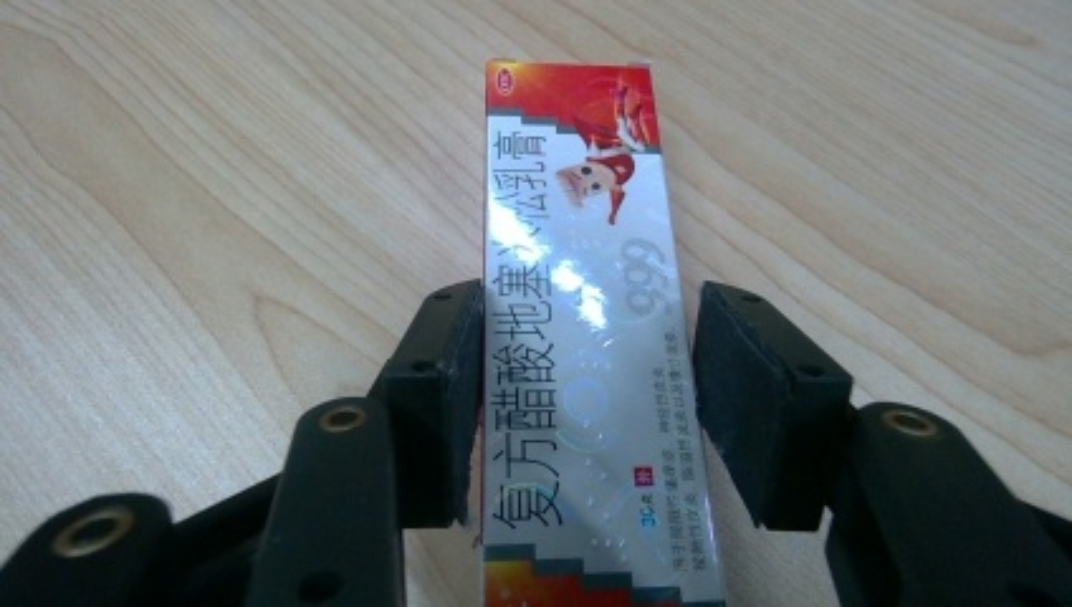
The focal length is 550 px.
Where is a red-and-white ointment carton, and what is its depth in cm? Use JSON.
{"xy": [597, 507], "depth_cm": 7.8}
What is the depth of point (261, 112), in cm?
15.2
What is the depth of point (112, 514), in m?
0.054
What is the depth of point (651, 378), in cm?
8.6
